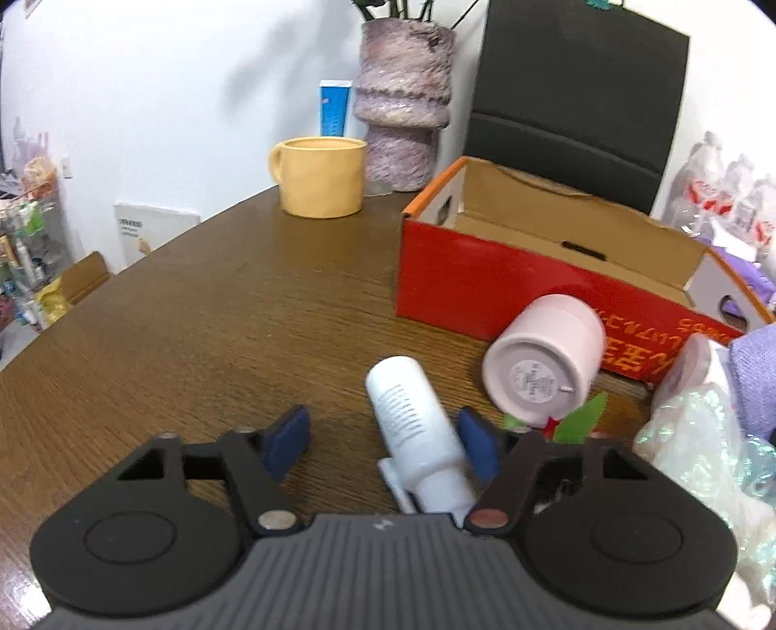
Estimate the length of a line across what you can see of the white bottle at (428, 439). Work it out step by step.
Real size ~ 2.8 cm
Opposite edges: (391, 456), (453, 428)
Apparent size = sqrt((453 - 391)**2 + (456 - 428)**2) = 68 px
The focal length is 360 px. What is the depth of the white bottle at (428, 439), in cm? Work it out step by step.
Depth = focal length * real size / apparent size = 360 * 2.8 / 68 = 14.8 cm
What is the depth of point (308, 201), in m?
0.360
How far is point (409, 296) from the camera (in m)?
0.232
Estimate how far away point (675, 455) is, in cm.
9.0
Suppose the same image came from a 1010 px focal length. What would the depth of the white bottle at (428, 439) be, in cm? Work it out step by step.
Depth = focal length * real size / apparent size = 1010 * 2.8 / 68 = 41.6 cm
